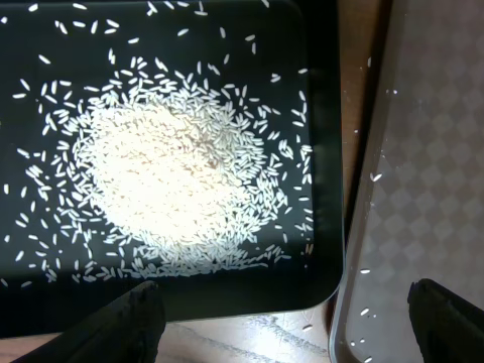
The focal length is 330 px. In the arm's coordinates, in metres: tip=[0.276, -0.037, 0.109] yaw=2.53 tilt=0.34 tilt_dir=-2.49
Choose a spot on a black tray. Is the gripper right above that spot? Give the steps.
Black tray: pixel (12, 312)
Spot straight below the gripper: (263, 210)
Error right in the picture ≈ -0.150 m
Error up in the picture ≈ -0.058 m
Picture right, in the arm's axes = (cos(yaw), sin(yaw)) = (cos(2.53), sin(2.53)) = (-0.819, 0.574)
Picture up, in the arm's axes = (-sin(yaw), cos(yaw)) = (-0.574, -0.819)
Move = error right · picture right + error up · picture up = -0.150 · (-0.819, 0.574) + (-0.058) · (-0.574, -0.819) = (0.156, -0.039) m
New position = tip + move = (0.276, -0.037) + (0.156, -0.039) = (0.432, -0.076) m
Distance to move = √(0.156² + (-0.039)²) = 0.161 m
Lined up (within 0.02 m)? 0.161 ≥ 0.02, so no
